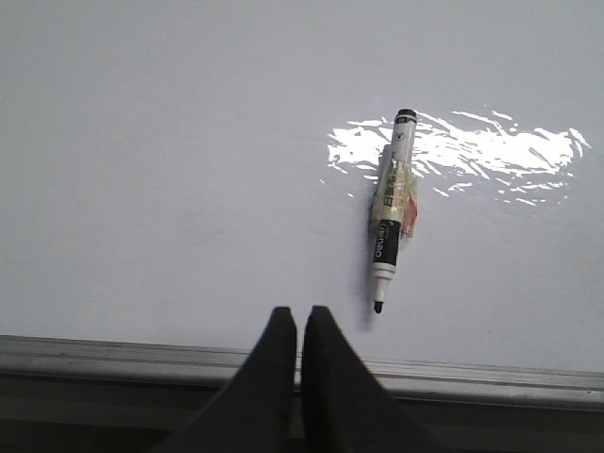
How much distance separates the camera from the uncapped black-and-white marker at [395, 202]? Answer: Somewhere near 29.3cm.
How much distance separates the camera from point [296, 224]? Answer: Somewhere near 31.3cm.
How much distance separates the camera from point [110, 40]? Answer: Somewhere near 35.7cm.
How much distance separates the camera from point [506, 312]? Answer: Somewhere near 29.8cm.
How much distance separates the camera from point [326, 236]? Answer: Somewhere near 31.1cm.
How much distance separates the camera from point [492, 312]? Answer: Somewhere near 29.7cm.
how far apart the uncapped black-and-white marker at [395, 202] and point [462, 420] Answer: About 13.5cm apart.
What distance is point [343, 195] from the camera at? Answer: I'd say 32.1cm.
